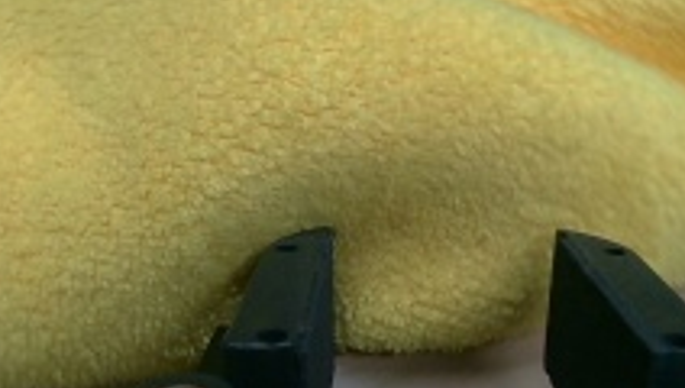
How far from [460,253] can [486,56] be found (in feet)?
0.096

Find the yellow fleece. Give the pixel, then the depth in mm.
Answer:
(369,153), 99 mm

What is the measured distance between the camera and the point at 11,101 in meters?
0.115

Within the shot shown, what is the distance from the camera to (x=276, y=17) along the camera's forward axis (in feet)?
0.390

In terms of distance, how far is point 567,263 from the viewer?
0.092 meters

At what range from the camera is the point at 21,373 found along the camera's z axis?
0.296ft

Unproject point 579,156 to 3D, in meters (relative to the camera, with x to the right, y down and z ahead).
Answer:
(0.036, -0.005, 0.104)

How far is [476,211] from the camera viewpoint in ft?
0.342

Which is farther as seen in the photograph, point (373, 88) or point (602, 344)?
point (373, 88)

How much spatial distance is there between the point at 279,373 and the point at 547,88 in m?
0.057

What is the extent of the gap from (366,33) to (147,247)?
0.047 m

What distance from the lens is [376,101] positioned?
10.6cm

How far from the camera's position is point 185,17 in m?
0.119

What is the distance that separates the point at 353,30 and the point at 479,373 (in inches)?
2.20

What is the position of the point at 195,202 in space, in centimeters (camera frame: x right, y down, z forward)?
(-2.3, 0.1, 11.0)

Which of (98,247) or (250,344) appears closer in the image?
(250,344)

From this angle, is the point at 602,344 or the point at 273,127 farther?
the point at 273,127

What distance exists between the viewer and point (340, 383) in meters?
0.103
